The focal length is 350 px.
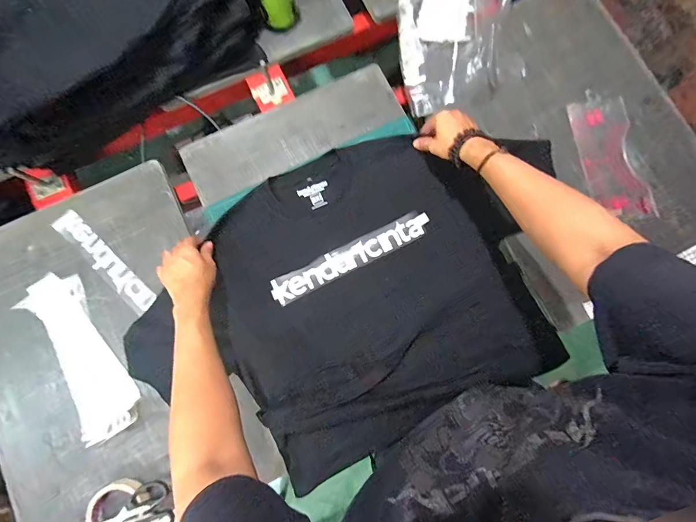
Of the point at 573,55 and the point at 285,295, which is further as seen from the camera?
the point at 573,55

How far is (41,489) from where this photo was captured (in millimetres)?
614

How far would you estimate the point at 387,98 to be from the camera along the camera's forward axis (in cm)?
73.2

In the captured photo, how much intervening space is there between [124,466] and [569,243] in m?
0.78

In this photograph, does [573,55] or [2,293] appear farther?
[573,55]

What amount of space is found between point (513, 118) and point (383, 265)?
42.8 centimetres

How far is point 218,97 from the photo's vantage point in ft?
2.61

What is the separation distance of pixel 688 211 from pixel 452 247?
45.8 cm

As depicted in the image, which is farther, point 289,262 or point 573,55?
point 573,55

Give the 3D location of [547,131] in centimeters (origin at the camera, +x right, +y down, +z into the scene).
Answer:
(40.2, -26.1, 70.7)

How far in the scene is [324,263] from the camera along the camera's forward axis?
66.1 cm

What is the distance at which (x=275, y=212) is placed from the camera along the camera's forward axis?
0.68 meters

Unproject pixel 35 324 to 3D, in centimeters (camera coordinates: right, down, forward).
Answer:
(-57.9, 11.7, 65.1)

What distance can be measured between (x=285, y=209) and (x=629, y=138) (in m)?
0.71

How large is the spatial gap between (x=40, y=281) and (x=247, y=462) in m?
0.57

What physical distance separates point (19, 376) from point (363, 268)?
0.65 m

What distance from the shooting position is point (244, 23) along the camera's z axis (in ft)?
2.27

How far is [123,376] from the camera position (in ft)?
2.10

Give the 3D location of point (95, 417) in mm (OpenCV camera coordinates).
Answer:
(-449, 279, 624)

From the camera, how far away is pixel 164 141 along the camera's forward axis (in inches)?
31.37

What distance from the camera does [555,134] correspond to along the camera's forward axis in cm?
70.4
